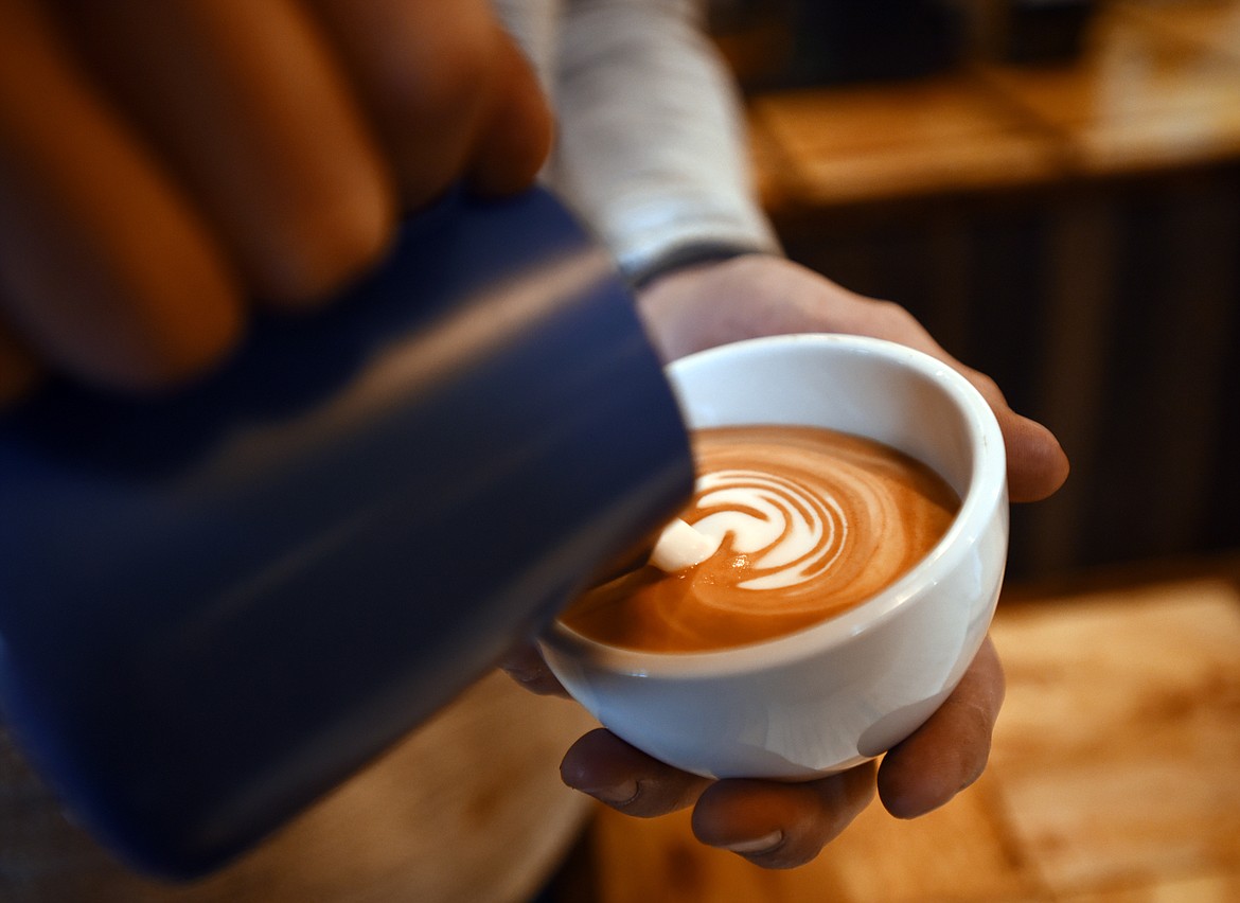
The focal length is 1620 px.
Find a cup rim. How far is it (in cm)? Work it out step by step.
Position in the image: (885, 597)
Endpoints: (640, 675), (982, 400)
Size in the image = sqrt((982 - 640)**2 + (675 - 400)**2) = 439 px
Actual size ~ 8.8 cm
Distance = focal length * actual size / size in the image = 1620 * 8.8 / 439 = 32.5 cm
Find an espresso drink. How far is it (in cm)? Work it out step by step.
Position in the image: (777, 541)
Endpoints: (576, 631), (928, 471)
Size in the image = sqrt((928 - 576)**2 + (631 - 471)**2) = 387 px
Actual size ~ 8.9 cm
Distance = focal length * actual size / size in the image = 1620 * 8.9 / 387 = 37.3 cm
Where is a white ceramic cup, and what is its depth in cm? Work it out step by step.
Position in the image: (851, 648)
Endpoints: (716, 774), (936, 361)
Size in the image = sqrt((936 - 716)**2 + (774 - 361)**2) = 468 px
Actual size ~ 9.6 cm
Distance = focal length * actual size / size in the image = 1620 * 9.6 / 468 = 33.2 cm
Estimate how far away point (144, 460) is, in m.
0.26
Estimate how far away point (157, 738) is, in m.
0.26
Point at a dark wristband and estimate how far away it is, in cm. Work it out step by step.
Position in the image: (686, 260)
Endpoints: (626, 277), (760, 248)
Size in the image = sqrt((760 - 626)**2 + (277 - 248)**2) = 137 px
Actual size ~ 4.3 cm
Distance = focal length * actual size / size in the image = 1620 * 4.3 / 137 = 50.8 cm
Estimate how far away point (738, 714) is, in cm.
32.1
